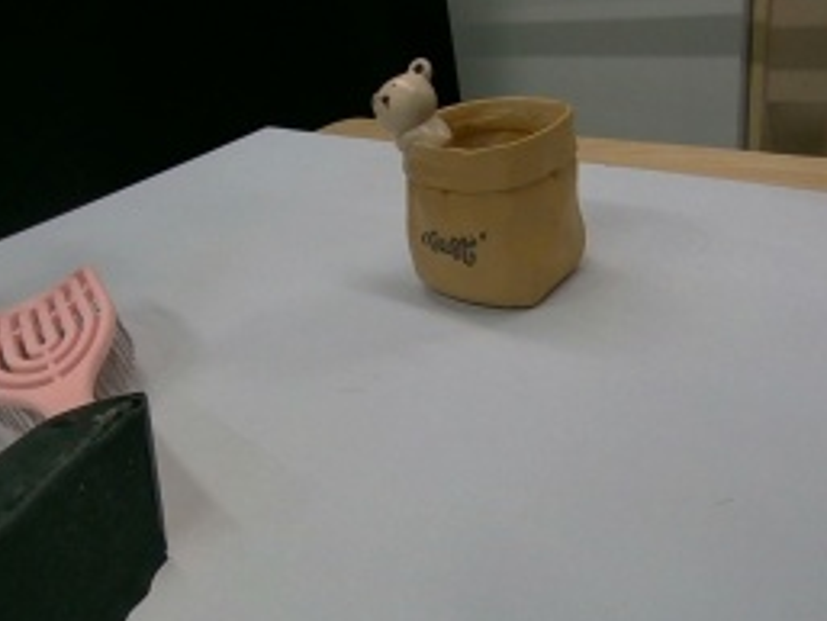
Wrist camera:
1. If a waterline drawn on the image rose steadily from its bottom edge, which of the tan pouch near (497, 223) or the pink hairbrush near (46, 349) would it reach first?
The pink hairbrush
2. Which side of the pink hairbrush near (46, 349) needs a block so the tan pouch near (497, 223) can't slide sideways into it, left or right, from the camera's view?
Right
3. Swinging the camera to the left, is the pink hairbrush near (46, 349) lost from view earlier or later than the middle of the current shot?
Later
